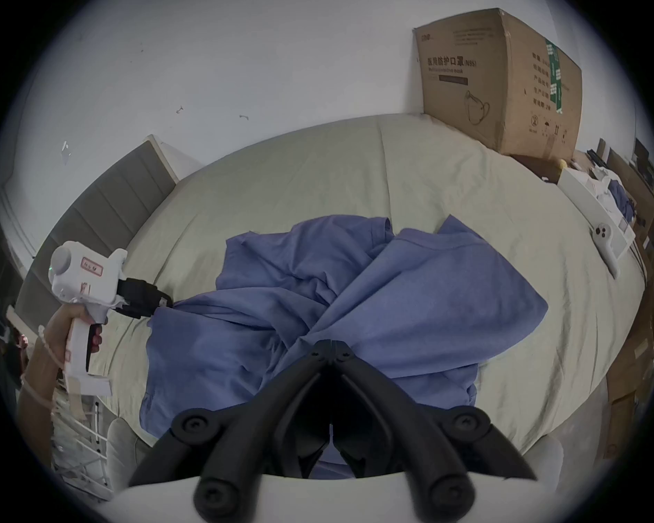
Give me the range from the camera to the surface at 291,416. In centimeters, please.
5.3 cm
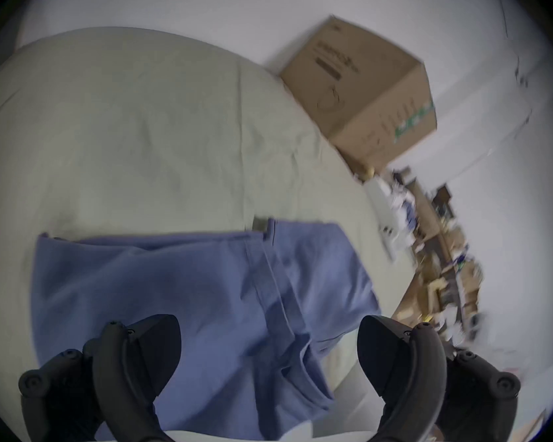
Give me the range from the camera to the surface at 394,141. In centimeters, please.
74.4 cm
